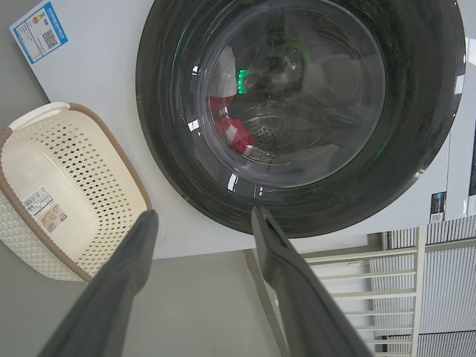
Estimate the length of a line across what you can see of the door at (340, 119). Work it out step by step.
Physical size ≈ 45.2 cm
Opposite edges: (139, 119), (453, 119)
Size in pixels = 453 − 139 = 314 px
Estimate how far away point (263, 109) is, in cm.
46.9
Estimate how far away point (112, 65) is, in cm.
41.2
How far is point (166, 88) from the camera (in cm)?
38.1
